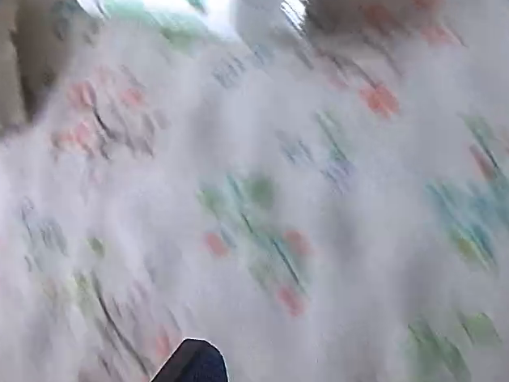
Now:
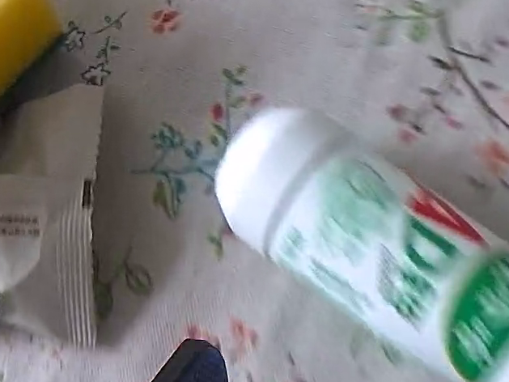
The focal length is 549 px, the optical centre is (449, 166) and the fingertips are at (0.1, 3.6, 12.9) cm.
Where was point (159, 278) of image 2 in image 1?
[59, 72]
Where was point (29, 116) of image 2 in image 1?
out of view
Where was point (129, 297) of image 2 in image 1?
[44, 88]
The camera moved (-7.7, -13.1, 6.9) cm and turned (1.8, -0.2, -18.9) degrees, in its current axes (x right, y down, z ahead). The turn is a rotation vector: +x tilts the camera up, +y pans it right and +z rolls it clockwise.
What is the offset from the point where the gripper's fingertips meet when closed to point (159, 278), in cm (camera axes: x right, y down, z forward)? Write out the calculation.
Same point in image 1: (59, 72)
Lens distortion: too large to triangulate
Estimated depth ≈ 14.2 cm
Right of the camera ≈ -8.5 cm
Down from the camera ≈ 3.3 cm
Offset = (right, down, depth) - fingertips = (-8.5, 3.3, 14.2) - (0.1, 3.6, 12.9) = (-8.6, -0.3, 1.3) cm
Between the fingers? no
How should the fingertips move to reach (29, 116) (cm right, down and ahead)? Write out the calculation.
Same point in image 1: out of view, so can't triangulate
Estimated depth ≈ 13.6 cm
Right of the camera ≈ -13.3 cm
Down from the camera ≈ -1.6 cm
Offset = (right, down, depth) - fingertips = (-13.3, -1.6, 13.6) - (0.1, 3.6, 12.9) = (-13.4, -5.2, 0.7) cm
Between the fingers? no
